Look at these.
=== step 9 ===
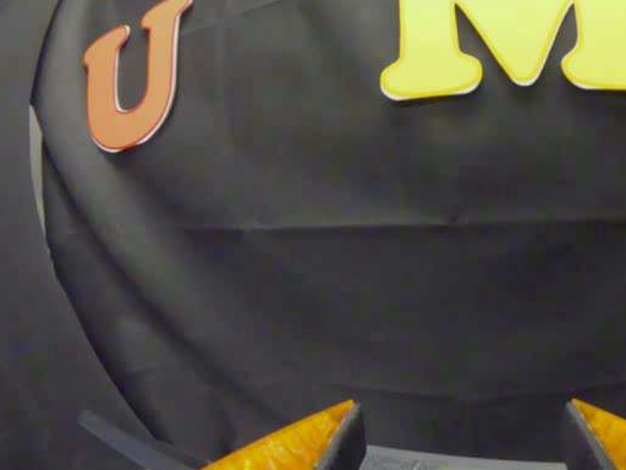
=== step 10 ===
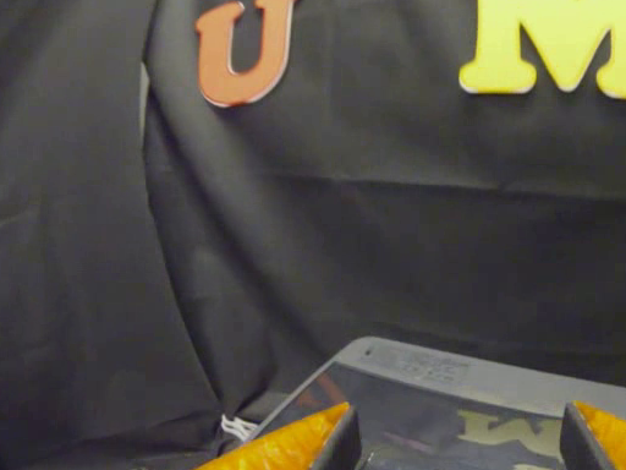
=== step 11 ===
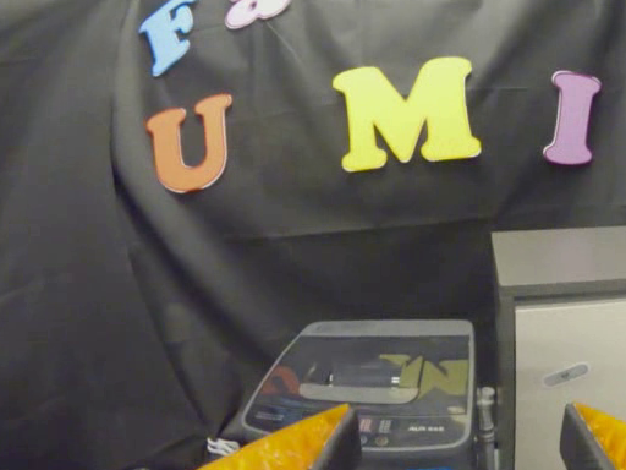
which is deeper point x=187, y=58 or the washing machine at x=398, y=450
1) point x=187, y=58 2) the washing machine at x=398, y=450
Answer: 1
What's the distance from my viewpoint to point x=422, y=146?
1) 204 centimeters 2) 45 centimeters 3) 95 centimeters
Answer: 3
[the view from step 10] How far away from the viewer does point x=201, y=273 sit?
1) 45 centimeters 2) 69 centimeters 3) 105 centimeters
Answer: 3
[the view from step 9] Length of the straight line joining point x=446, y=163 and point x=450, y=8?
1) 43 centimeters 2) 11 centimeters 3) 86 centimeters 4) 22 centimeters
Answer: 4
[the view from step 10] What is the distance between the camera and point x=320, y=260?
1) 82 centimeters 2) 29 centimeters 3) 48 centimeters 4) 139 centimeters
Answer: 1
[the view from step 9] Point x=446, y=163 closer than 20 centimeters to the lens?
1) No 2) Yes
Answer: 1
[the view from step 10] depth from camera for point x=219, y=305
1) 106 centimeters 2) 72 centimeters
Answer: 1
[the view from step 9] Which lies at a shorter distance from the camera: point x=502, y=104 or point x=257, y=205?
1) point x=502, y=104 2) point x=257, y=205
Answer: 1
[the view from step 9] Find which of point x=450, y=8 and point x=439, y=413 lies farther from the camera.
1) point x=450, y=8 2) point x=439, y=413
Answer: 2
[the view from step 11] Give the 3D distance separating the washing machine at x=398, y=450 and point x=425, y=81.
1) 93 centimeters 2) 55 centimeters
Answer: 1
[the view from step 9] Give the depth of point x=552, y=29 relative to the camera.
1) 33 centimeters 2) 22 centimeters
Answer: 1
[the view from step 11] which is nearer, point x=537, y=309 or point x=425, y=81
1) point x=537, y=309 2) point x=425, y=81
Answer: 1
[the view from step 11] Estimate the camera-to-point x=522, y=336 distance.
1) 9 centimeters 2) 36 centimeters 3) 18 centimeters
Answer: 2
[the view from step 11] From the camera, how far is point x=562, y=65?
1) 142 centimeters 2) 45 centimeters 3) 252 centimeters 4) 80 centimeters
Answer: 4
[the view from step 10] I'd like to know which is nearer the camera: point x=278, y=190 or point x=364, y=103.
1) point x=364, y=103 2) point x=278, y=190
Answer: 1
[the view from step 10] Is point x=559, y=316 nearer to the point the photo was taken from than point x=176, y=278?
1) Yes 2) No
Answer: 1
